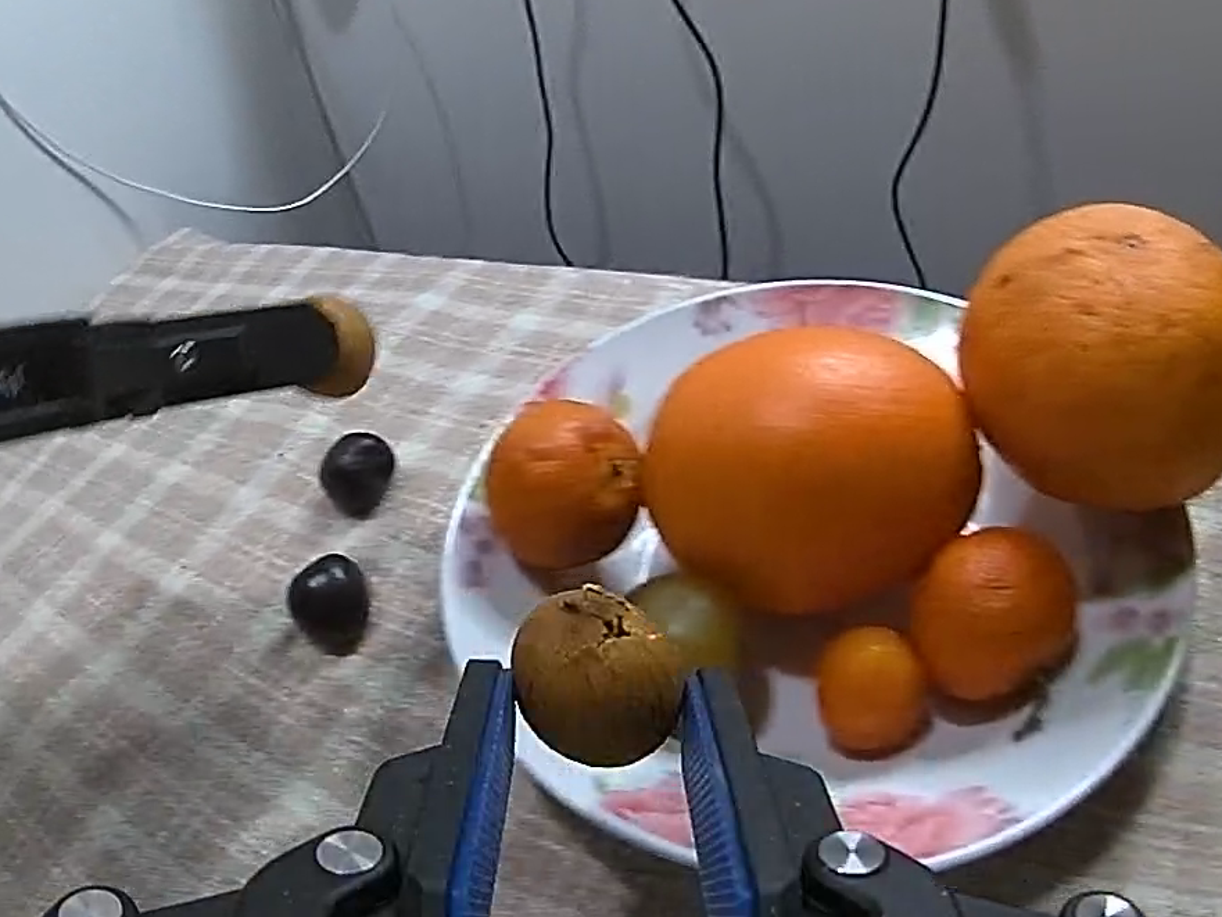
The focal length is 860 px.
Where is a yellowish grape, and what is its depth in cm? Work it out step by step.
Location: (699, 620)
Opposite edges: (656, 577), (736, 667)
Span in the image = √((736 - 656)² + (667 - 577)²) = 120 px
Actual span ≈ 2.5 cm
Distance = focal length × actual span / span in the image = 860 × 2.5 / 120 = 17.9 cm
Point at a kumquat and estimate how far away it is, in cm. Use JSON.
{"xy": [873, 690], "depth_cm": 15.8}
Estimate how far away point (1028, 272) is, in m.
0.15
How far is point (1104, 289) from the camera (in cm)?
13.9
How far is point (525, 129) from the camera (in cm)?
52.8
